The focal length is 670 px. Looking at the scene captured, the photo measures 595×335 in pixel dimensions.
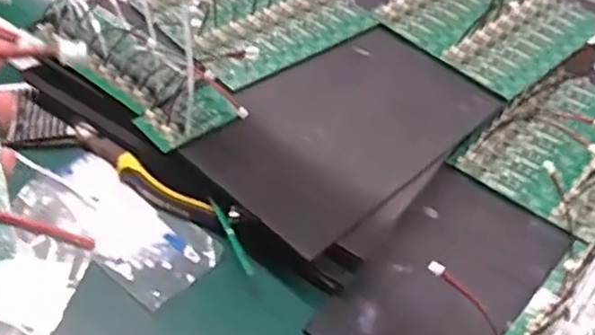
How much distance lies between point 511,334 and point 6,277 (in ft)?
1.205

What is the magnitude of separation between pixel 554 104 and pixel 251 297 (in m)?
0.367

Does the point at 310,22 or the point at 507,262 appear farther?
the point at 310,22

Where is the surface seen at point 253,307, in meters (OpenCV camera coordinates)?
(-0.033, 0.101, 0.497)

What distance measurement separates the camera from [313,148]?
55.9 cm

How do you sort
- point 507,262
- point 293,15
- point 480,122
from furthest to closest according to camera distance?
point 293,15
point 480,122
point 507,262

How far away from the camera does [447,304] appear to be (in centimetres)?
51.0

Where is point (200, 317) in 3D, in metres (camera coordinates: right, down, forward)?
(-0.071, 0.108, 0.491)

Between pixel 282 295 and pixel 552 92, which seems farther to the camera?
pixel 552 92

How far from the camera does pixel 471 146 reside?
63.0cm

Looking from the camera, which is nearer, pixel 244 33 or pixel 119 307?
pixel 119 307

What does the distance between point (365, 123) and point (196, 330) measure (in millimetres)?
228

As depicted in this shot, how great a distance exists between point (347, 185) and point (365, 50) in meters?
0.174

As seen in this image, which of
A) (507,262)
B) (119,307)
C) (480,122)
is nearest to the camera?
(119,307)

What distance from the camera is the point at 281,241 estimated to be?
20.13 inches

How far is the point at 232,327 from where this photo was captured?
1.602 feet

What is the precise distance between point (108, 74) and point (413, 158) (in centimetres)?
26.7

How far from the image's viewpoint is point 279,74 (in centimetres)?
61.6

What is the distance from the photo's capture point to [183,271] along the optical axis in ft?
1.697

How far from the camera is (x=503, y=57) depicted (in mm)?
670

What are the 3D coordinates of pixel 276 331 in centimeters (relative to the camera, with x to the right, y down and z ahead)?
(-1.6, 11.7, 49.2)

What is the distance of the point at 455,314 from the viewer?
50.5cm

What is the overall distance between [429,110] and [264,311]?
233 millimetres
